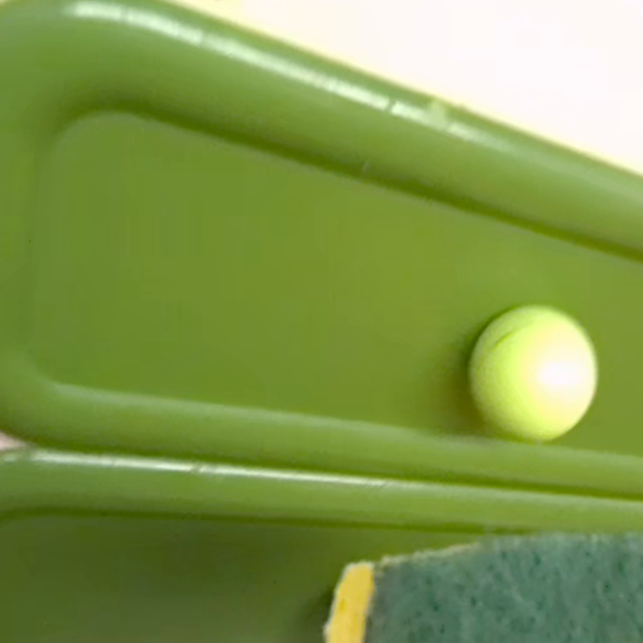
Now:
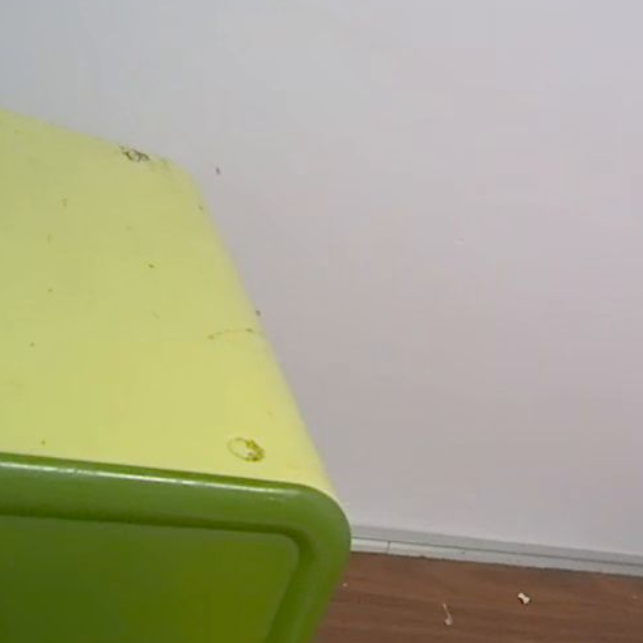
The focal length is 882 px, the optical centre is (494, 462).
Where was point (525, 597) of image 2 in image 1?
out of view
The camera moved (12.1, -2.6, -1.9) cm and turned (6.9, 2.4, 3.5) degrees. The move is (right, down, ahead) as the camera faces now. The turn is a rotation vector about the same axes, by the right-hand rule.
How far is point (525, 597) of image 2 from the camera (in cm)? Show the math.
Same point in image 1: out of view, so can't triangulate
Depth ≈ 64.2 cm
